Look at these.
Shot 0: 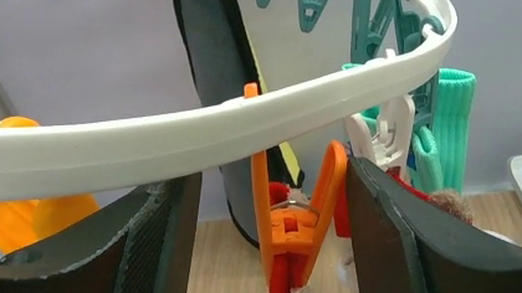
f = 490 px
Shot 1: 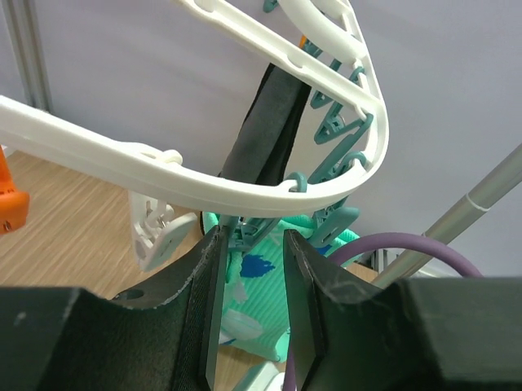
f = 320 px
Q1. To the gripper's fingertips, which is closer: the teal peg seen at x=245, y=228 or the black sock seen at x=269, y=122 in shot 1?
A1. The teal peg.

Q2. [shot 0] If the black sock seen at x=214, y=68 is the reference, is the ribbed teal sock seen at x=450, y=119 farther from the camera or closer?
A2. Closer.

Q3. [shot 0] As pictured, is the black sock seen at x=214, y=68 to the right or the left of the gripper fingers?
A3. Left.

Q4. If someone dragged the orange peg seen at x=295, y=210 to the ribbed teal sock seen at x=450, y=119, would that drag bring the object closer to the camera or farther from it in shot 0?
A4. Farther.

